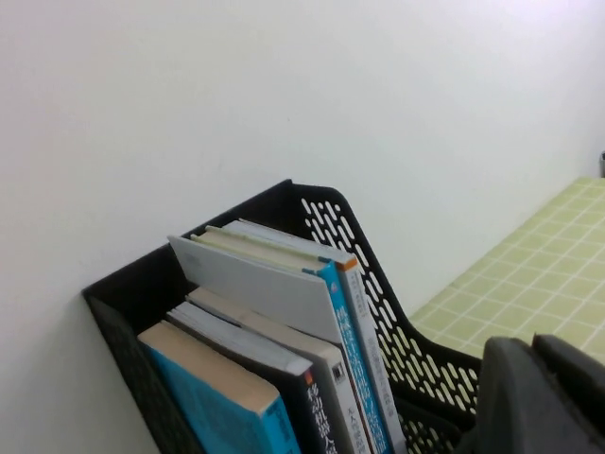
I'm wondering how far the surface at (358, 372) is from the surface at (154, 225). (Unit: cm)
Somewhere around 23.7 centimeters.
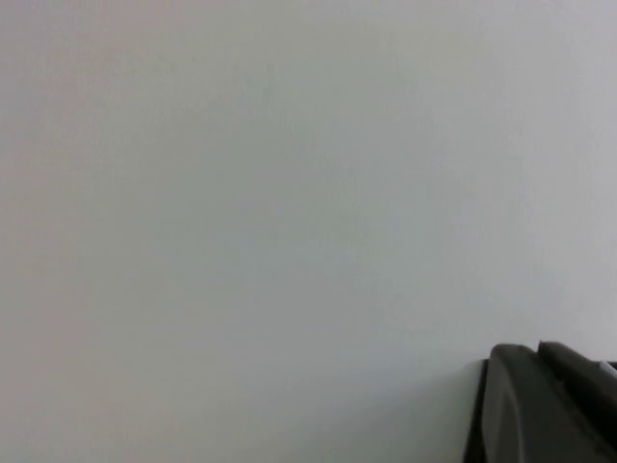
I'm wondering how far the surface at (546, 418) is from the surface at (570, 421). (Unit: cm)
Somewhere around 0.3 centimeters.
